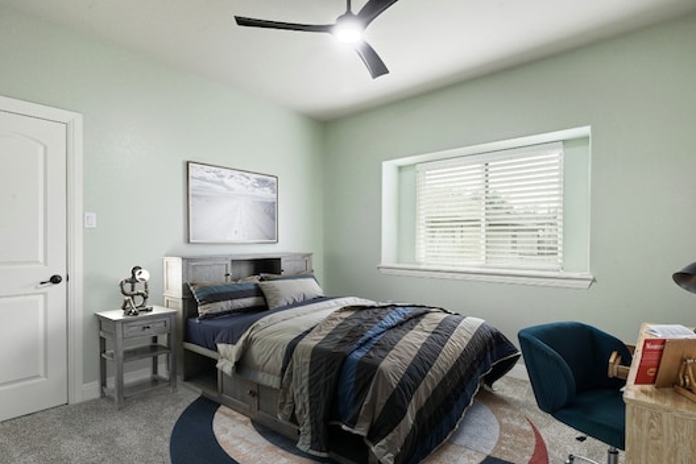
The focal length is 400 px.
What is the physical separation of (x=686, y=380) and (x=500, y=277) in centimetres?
250

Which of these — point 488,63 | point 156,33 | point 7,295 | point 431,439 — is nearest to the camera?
point 431,439

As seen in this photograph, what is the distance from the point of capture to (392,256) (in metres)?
5.01

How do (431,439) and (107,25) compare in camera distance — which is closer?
(431,439)

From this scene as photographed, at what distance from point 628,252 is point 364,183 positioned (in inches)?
107

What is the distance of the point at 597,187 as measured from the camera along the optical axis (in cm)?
349

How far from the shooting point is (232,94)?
14.0 ft

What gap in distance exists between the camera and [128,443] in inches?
93.6

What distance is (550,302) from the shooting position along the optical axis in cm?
370

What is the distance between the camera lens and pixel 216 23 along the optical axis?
119 inches

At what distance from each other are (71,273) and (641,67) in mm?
4680

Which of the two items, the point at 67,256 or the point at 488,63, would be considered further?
the point at 488,63

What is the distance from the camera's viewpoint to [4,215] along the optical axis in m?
2.67

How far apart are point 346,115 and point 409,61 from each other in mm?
1580

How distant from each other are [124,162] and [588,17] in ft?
12.4

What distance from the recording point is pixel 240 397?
285 centimetres

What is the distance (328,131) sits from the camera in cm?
539

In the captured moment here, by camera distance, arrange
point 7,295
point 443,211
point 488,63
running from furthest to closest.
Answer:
point 443,211 → point 488,63 → point 7,295

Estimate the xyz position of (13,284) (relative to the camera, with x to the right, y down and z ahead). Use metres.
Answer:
(-2.37, 0.37, 2.70)

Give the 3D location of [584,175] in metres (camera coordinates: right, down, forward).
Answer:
(2.13, -0.50, 3.81)

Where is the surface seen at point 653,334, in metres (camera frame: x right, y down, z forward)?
(1.25, 0.42, 1.71)

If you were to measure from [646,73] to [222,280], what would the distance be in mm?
3942

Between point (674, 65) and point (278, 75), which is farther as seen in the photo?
point (278, 75)
